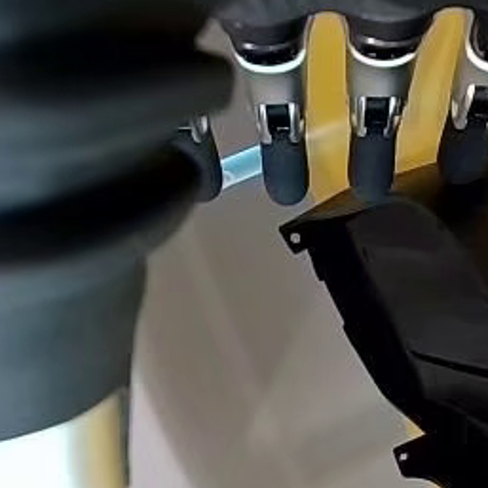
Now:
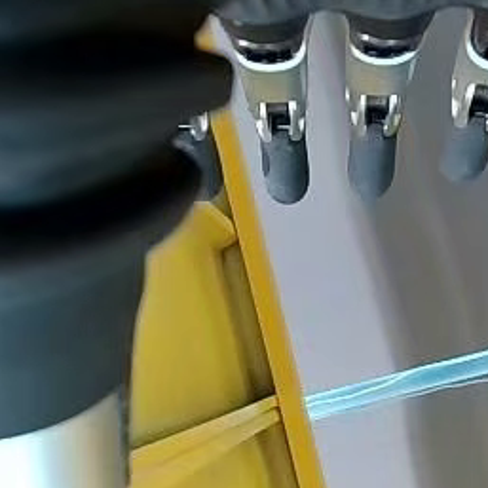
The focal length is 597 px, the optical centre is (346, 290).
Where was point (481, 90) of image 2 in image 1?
on the gripper
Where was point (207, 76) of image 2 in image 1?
on the gripper
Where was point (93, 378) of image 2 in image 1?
on the gripper
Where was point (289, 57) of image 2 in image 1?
on the gripper
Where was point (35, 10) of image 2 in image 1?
on the gripper
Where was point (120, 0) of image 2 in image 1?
on the gripper
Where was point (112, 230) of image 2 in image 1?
on the gripper
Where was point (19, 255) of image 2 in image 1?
on the gripper
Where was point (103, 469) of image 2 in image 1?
on the gripper
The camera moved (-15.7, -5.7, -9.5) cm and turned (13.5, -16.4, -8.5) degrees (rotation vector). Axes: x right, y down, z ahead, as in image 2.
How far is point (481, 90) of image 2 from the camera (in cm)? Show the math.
Match in image 1: it moves with the camera, so can't triangulate
Depth ≈ 15.8 cm
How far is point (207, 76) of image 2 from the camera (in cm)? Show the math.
Match in image 1: it moves with the camera, so can't triangulate
Depth ≈ 6.1 cm
